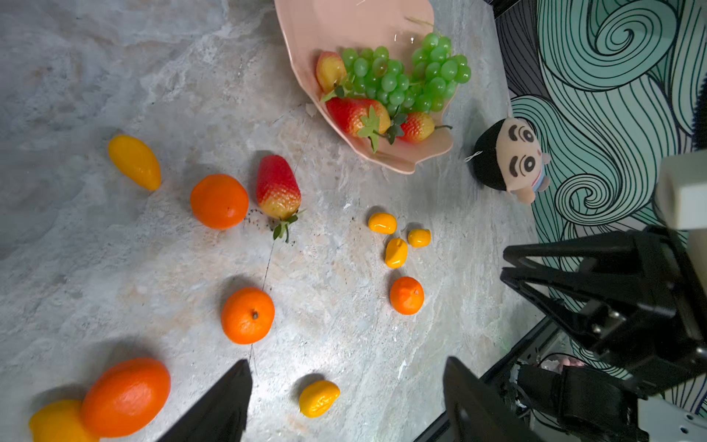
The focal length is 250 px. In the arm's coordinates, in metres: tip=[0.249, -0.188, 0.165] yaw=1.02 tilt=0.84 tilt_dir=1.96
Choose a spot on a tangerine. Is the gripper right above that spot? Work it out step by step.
Tangerine: pixel (219, 195)
Where the gripper would land: (261, 318)
Error right in the image ≈ -0.037 m
Error up in the image ≈ 0.090 m
Image right, in the arm's axes = (cos(yaw), sin(yaw)) = (cos(1.02), sin(1.02)) = (0.523, 0.852)
Image up, in the arm's axes = (-sin(yaw), cos(yaw)) = (-0.852, 0.523)
Move = error right × image right + error up × image up = -0.037 × (0.523, 0.852) + 0.090 × (-0.852, 0.523) = (-0.096, 0.016) m
Goal = tip + move = (0.249, -0.188) + (-0.096, 0.016) = (0.153, -0.172) m
Distance to move = √((-0.096)² + 0.016²) = 0.097 m
Lined up (within 0.02 m)? 0.097 ≥ 0.02, so no
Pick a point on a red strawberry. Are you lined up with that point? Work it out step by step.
Red strawberry: pixel (278, 195)
Where the gripper would land: (261, 318)
Error right in the image ≈ 0.009 m
Error up in the image ≈ 0.096 m
Image right, in the arm's axes = (cos(yaw), sin(yaw)) = (cos(1.02), sin(1.02)) = (0.523, 0.852)
Image up, in the arm's axes = (-sin(yaw), cos(yaw)) = (-0.852, 0.523)
Move = error right × image right + error up × image up = 0.009 × (0.523, 0.852) + 0.096 × (-0.852, 0.523) = (-0.077, 0.058) m
Goal = tip + move = (0.249, -0.188) + (-0.077, 0.058) = (0.172, -0.130) m
Distance to move = √((-0.077)² + 0.058²) = 0.096 m
Lined up (within 0.02 m)? 0.096 ≥ 0.02, so no
